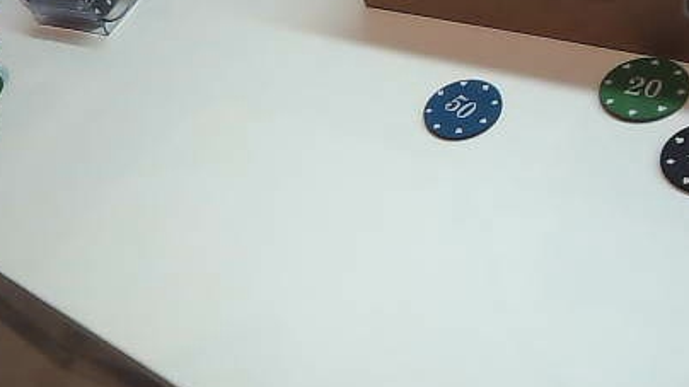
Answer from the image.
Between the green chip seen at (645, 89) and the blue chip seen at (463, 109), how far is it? 8.3 centimeters.
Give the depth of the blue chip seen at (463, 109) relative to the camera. 38.4 centimeters.
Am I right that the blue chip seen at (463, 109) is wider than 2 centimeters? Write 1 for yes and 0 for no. 1
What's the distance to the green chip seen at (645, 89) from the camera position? 35.6 centimeters.
